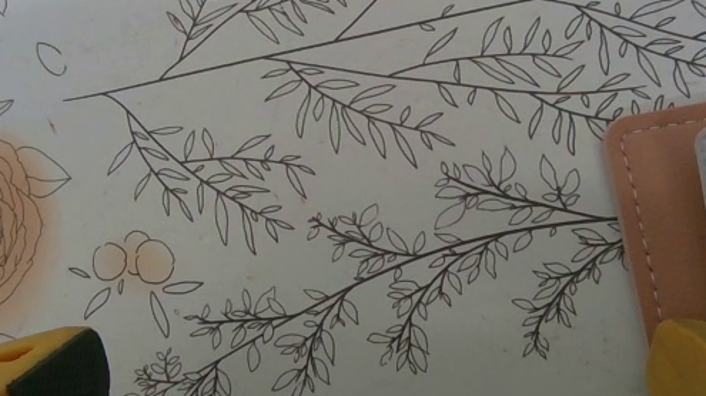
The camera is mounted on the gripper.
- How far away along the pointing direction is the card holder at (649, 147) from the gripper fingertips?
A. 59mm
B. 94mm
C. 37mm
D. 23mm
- D
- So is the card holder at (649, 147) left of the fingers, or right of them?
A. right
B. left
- A
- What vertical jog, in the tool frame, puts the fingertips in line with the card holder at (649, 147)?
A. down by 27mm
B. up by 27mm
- B
